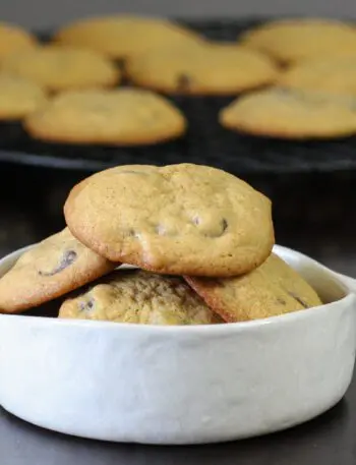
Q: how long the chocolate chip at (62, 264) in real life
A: About 1.3cm.
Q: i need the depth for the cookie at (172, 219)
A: About 60.7cm.
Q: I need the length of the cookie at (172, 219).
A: About 6.9cm.
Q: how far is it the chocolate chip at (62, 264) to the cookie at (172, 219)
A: About 3.9cm.
